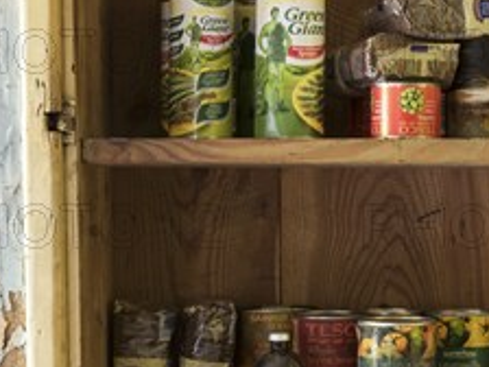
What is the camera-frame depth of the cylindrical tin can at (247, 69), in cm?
233.0
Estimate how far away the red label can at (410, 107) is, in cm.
217.8
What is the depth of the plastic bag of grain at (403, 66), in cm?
222.9
